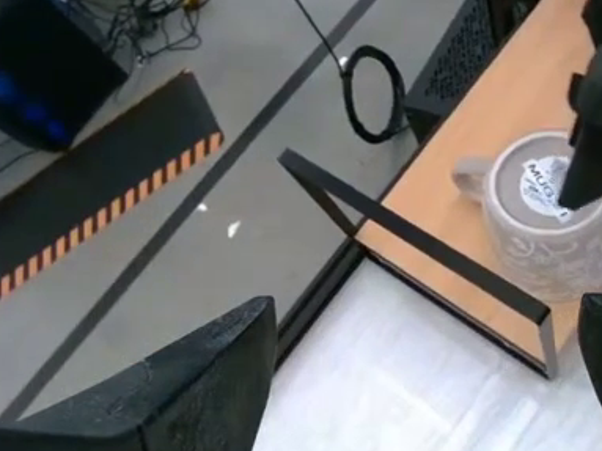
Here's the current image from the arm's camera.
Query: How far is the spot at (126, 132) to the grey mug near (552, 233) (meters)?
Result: The distance is about 2.133 m.
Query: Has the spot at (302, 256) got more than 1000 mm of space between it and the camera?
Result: Yes
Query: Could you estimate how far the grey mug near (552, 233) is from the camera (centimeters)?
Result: 29.1 cm from the camera.
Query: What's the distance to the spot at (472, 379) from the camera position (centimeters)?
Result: 40.0 cm or so.
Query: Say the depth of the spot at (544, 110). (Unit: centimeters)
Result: 42.3 cm.
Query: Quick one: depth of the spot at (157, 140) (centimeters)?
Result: I'd say 209.6 cm.
